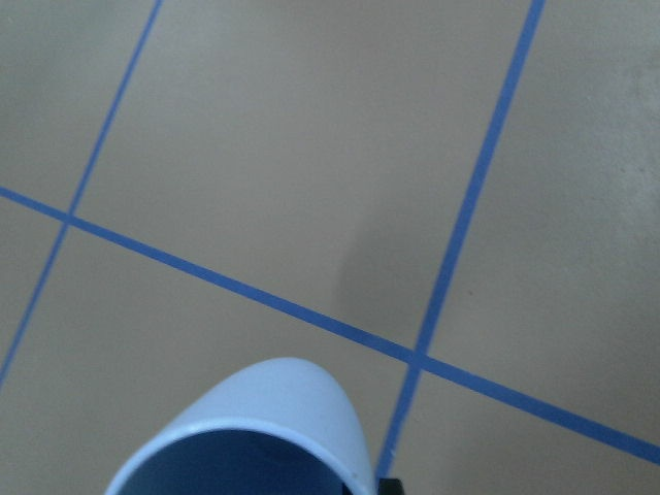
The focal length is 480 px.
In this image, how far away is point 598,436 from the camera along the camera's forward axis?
0.285 metres

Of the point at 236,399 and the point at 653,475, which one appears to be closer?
the point at 236,399

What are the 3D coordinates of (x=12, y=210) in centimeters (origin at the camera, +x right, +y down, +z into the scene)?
(-35.9, -4.0, 53.7)

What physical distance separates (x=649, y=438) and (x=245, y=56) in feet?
1.445

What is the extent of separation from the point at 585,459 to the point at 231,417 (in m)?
0.258

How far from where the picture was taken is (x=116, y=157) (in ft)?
1.626

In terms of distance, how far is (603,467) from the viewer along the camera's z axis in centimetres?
28.1

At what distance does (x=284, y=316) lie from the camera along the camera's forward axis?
38.1cm

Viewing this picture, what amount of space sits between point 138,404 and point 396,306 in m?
0.242

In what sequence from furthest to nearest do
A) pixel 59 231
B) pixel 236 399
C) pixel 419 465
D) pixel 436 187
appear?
1. pixel 59 231
2. pixel 436 187
3. pixel 419 465
4. pixel 236 399

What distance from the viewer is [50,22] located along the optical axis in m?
0.597

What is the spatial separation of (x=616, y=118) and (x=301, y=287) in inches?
10.10

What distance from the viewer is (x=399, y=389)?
0.334 meters

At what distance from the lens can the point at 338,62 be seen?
0.420 metres

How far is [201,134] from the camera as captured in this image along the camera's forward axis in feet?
1.505

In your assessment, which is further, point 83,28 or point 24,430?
point 83,28

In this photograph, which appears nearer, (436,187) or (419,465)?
(419,465)

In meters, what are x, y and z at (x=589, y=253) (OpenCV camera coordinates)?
(0.170, 0.005, 0.312)

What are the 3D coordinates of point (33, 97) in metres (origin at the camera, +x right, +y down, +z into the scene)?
(-0.359, -0.179, 0.573)

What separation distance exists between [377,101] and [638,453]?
0.304 meters

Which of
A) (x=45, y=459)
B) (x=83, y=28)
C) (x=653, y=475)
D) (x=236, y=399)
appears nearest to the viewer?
(x=236, y=399)

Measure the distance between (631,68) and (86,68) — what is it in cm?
54.4

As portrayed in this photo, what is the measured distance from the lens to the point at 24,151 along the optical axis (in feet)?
1.822
